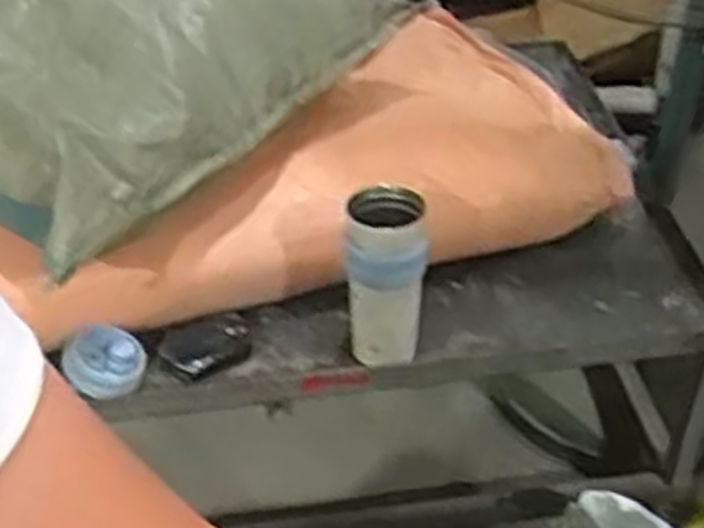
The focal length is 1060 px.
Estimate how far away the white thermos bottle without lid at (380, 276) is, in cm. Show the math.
Opposite edges: (385, 185), (385, 366)
Real size ≈ 19.3 cm
Apparent size = 366 - 185 = 181 px
Depth = focal length × real size / apparent size = 1060 × 19.3 / 181 = 113.0 cm
